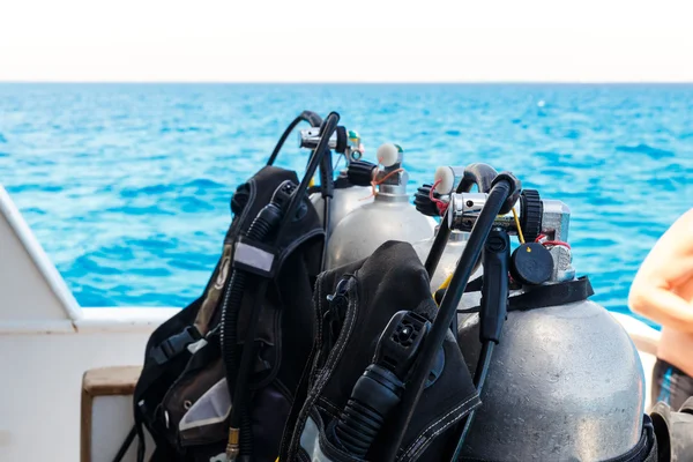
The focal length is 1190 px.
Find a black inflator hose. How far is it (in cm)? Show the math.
Pixel: (260, 292)
Edges: (243, 455), (333, 112)
Apparent size = √((333 − 243)² + (455 − 112)²) = 355 px
Physical size ≈ 47.2 cm
Distance from the camera = focal length × physical size ÷ apparent size = 1190 × 47.2 ÷ 355 = 158.2 cm
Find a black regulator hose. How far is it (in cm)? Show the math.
Pixel: (490, 315)
Edges: (455, 461), (504, 230)
Apparent size = √((504 − 455)² + (461 − 230)²) = 236 px
Physical size ≈ 22.2 cm
Distance from the camera = focal length × physical size ÷ apparent size = 1190 × 22.2 ÷ 236 = 111.9 cm
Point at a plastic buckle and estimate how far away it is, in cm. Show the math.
Pixel: (176, 344)
Edges: (154, 359), (196, 330)
Apparent size = √((196 − 154)² + (359 − 330)²) = 51 px
Physical size ≈ 7.5 cm
Distance from the camera = focal length × physical size ÷ apparent size = 1190 × 7.5 ÷ 51 = 175.0 cm
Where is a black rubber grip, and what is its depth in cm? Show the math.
Pixel: (531, 214)
Edges: (530, 189), (531, 241)
Apparent size = √((531 − 530)² + (241 − 189)²) = 52 px
Physical size ≈ 5.1 cm
Distance from the camera = focal length × physical size ÷ apparent size = 1190 × 5.1 ÷ 52 = 116.7 cm
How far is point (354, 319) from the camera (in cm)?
116.2
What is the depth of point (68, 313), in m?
2.23
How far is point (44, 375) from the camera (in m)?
2.21
